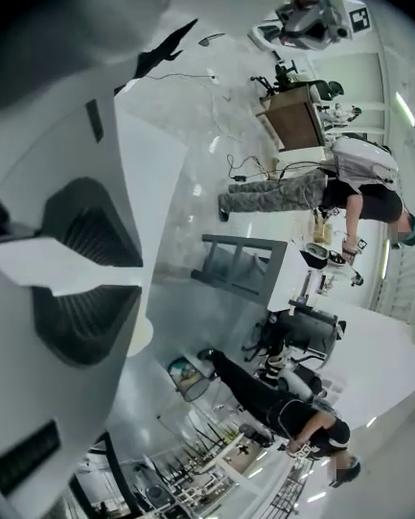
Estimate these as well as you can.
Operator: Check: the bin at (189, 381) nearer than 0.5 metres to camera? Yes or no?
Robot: no
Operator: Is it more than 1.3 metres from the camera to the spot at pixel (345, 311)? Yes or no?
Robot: yes
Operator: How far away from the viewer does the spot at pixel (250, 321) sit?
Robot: around 1.65 metres
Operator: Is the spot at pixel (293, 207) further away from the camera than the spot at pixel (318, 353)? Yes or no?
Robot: no
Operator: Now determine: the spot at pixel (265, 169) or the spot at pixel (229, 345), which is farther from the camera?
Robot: the spot at pixel (265, 169)
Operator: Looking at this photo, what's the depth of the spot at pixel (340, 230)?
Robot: around 4.03 metres
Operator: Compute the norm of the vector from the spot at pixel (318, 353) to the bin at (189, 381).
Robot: around 1.89 metres
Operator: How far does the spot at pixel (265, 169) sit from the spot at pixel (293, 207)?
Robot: around 1.16 metres
